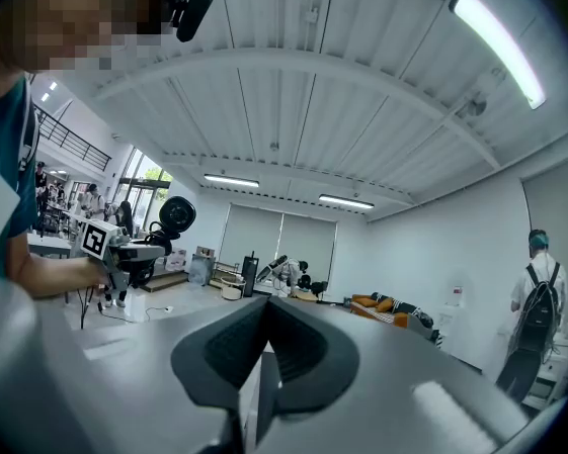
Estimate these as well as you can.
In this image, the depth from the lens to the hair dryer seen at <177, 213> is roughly 27 centimetres.
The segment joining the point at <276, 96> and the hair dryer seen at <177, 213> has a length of 173 centimetres.
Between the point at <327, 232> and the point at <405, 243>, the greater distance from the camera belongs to the point at <327, 232>.
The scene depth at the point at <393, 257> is 349 centimetres.
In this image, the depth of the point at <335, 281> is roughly 455 centimetres.
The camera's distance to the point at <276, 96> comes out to 132 centimetres.
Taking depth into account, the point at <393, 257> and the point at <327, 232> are 206 centimetres apart.
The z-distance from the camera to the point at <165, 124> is 174 centimetres.
